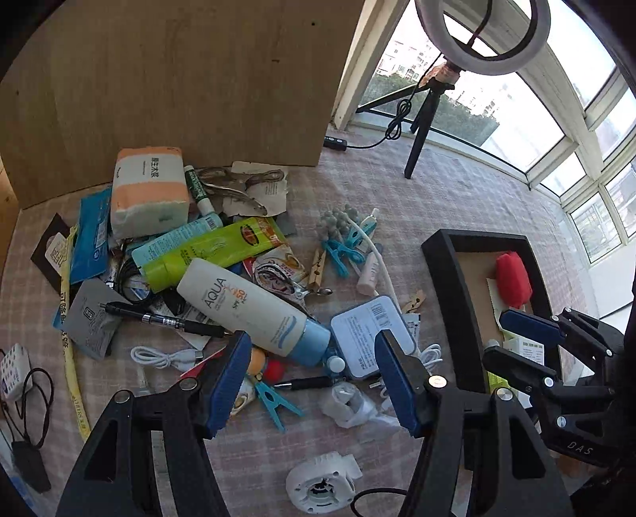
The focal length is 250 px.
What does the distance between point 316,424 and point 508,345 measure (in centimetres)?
32.0

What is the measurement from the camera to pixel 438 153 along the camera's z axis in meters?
0.465

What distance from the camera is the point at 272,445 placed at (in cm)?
18.4

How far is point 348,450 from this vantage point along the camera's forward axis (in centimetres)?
19.7

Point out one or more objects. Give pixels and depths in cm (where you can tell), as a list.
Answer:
- blue-white box (370, 338)
- green tube (211, 251): 21.6 cm
- red pouch (513, 278): 30.5 cm
- white AQUA bottle (247, 310): 19.1 cm
- tissue pack (149, 191): 18.4 cm
- black container (449, 298): 27.7 cm

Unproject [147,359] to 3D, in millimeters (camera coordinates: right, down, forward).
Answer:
(-150, 81, 172)

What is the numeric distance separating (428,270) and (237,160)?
299mm

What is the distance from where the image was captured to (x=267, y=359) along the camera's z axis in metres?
0.204

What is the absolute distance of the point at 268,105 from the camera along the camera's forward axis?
237 millimetres

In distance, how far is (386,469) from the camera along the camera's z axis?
193 mm

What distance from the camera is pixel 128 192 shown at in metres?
0.171

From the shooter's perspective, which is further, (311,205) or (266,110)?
(311,205)

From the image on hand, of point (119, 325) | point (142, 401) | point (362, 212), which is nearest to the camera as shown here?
point (142, 401)

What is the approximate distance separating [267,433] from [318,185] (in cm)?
30.1

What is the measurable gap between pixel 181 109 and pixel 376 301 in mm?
303

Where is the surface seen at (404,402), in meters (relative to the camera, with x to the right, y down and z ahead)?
(0.032, 0.047, 0.073)

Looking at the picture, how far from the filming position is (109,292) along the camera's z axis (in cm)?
18.0

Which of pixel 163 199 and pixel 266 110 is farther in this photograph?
pixel 266 110
